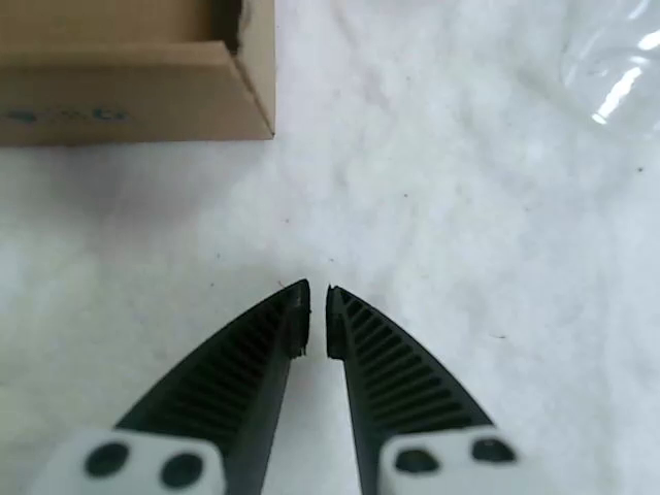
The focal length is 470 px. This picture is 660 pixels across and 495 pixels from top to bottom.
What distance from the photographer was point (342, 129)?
162mm

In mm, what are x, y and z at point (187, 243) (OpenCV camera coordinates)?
(-47, 1, 160)

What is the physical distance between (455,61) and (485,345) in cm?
9.7

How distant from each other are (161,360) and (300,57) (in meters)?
0.114

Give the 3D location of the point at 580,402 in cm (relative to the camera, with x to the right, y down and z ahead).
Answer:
(7.9, 5.0, 14.5)

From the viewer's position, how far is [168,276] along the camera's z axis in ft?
0.521

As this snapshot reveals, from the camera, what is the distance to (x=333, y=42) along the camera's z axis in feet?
0.544

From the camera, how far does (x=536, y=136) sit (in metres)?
0.158

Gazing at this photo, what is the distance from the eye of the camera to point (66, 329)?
6.24 inches

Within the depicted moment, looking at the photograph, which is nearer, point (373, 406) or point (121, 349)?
point (373, 406)

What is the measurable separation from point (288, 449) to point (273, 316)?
0.054 metres

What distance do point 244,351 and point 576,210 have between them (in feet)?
0.379

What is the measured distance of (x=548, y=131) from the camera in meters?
0.158

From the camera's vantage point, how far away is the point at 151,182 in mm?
163

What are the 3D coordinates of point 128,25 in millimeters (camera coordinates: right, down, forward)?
(-72, -79, 172)

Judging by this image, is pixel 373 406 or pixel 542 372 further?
pixel 542 372

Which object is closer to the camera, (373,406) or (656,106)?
(373,406)

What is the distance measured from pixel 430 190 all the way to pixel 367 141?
0.089 feet

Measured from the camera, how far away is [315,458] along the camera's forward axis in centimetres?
14.7

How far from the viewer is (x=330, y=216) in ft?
0.518
